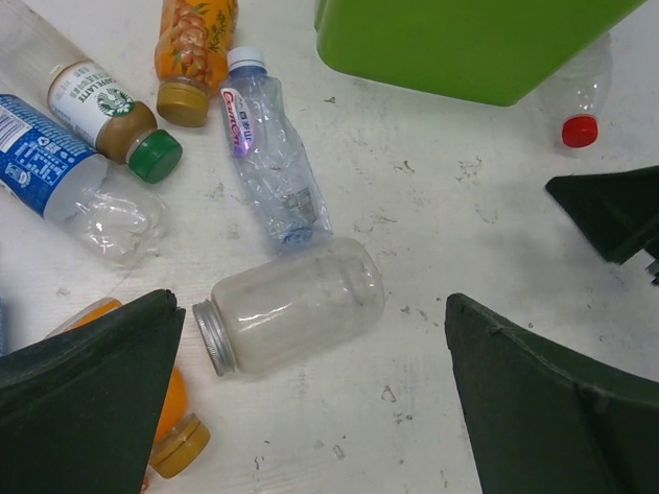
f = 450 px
If the gripper moved a little to the left in this view, would it get closer to the red cap at (581, 125)? Format: JSON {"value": "no"}
Towing the red cap at (581, 125) and the crushed orange-labelled bottle at (182, 439) away from the lens together, is the crushed orange-labelled bottle at (182, 439) the trailing one? Format: JSON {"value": "yes"}
Reading across the image the way English is read, which one comes earlier, the red cap at (581, 125) or the crushed orange-labelled bottle at (182, 439)? Format: JSON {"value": "the crushed orange-labelled bottle"}
